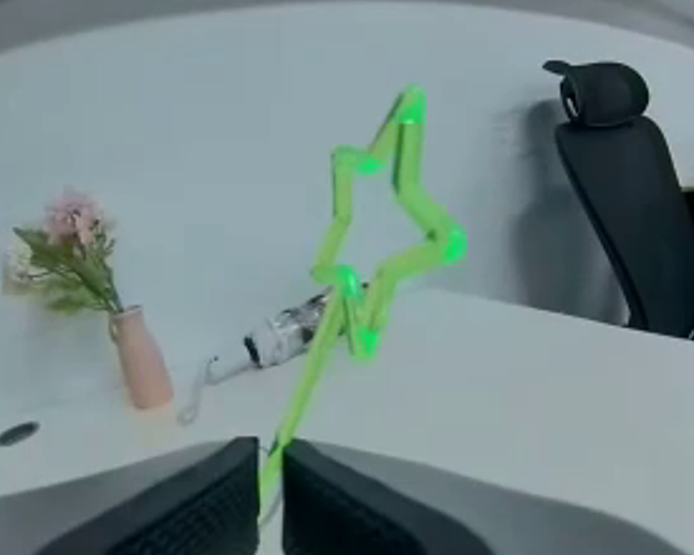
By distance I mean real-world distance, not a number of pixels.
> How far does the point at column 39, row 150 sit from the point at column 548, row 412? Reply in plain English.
Going straight from the point at column 548, row 412 to the point at column 39, row 150 covers 71.3 cm.
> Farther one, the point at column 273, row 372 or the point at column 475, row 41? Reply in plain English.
Between the point at column 273, row 372 and the point at column 475, row 41, the more distant from the lens is the point at column 475, row 41.
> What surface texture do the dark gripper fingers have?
A fine grid-like texture
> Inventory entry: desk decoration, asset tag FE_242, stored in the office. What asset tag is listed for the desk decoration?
The asset tag listed for the desk decoration is FE_242.
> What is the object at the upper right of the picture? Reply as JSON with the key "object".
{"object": "black office chair"}
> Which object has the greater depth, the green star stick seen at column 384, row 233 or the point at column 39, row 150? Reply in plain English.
Of the green star stick seen at column 384, row 233 and the point at column 39, row 150, the more remote from the camera is the green star stick seen at column 384, row 233.
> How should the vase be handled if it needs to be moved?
Grip it gently around the body and keep it upright so the flowers don't tip it over.
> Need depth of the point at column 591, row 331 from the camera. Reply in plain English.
Seen from the camera, the point at column 591, row 331 lies at a depth of 41.6 cm.
